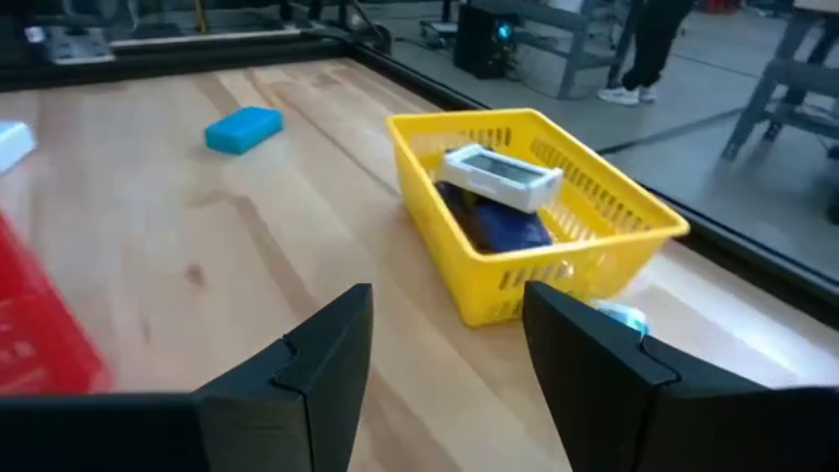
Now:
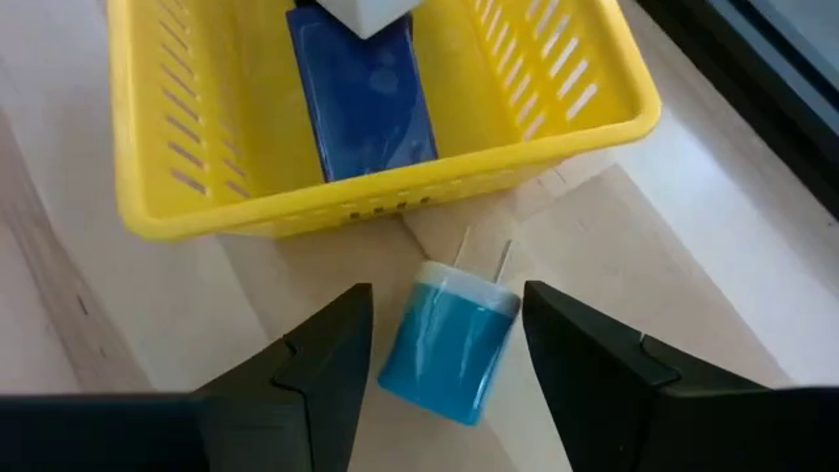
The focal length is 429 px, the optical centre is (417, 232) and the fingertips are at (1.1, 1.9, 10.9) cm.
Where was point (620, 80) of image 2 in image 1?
[655, 212]
